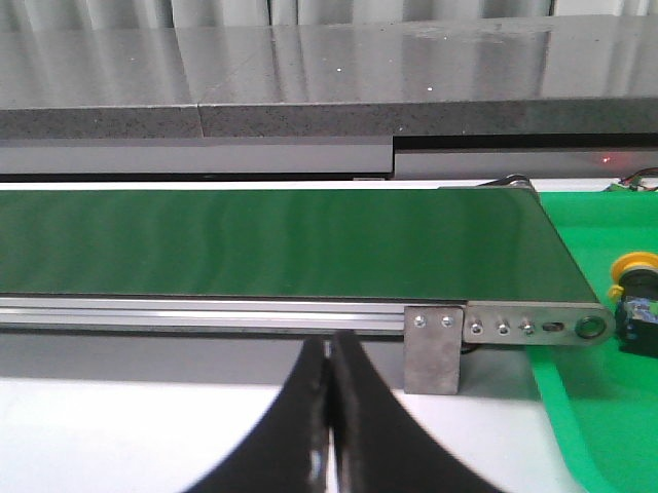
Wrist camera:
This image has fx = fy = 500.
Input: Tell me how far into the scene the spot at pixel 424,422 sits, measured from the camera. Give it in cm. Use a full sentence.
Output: The spot at pixel 424,422 is at a depth of 31cm.
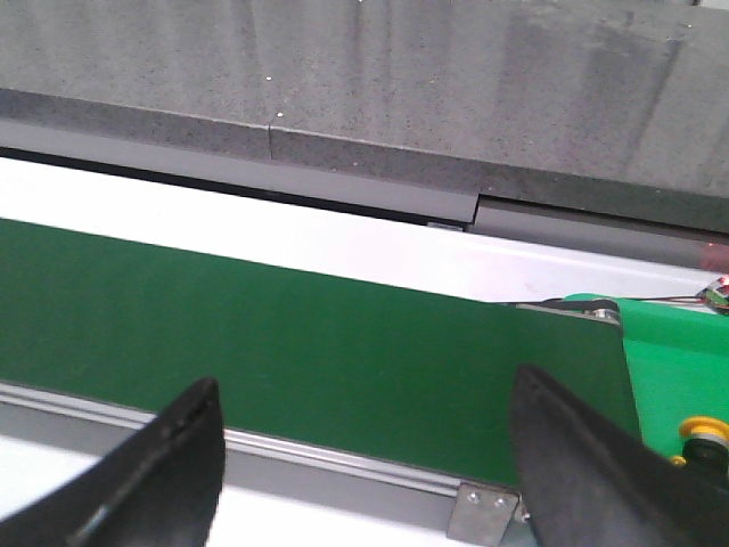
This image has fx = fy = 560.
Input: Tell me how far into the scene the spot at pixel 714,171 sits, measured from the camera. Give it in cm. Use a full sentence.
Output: The spot at pixel 714,171 is at a depth of 55cm.
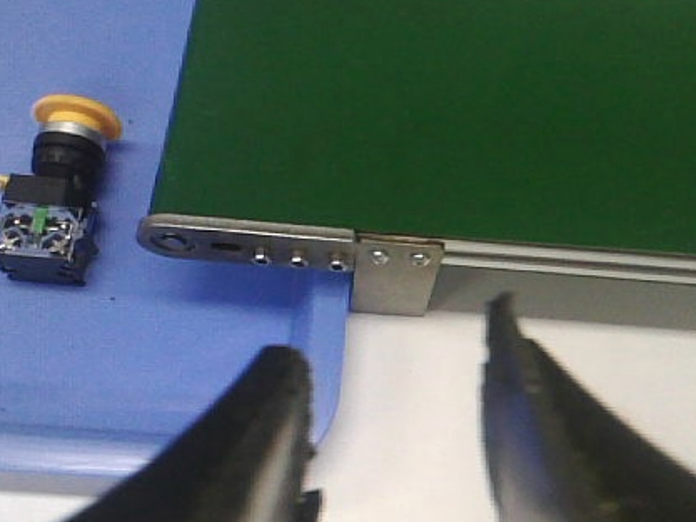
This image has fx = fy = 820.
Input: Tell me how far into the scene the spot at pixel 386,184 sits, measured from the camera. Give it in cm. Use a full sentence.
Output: The spot at pixel 386,184 is at a depth of 32cm.
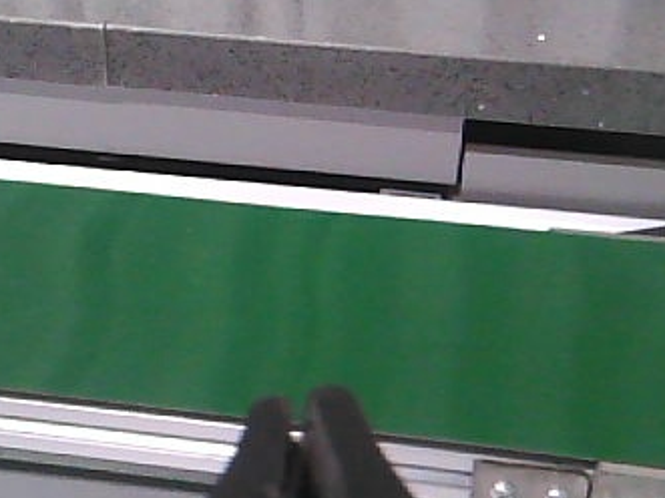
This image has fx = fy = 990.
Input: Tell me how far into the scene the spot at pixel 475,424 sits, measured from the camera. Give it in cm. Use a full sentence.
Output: The spot at pixel 475,424 is at a depth of 32cm.
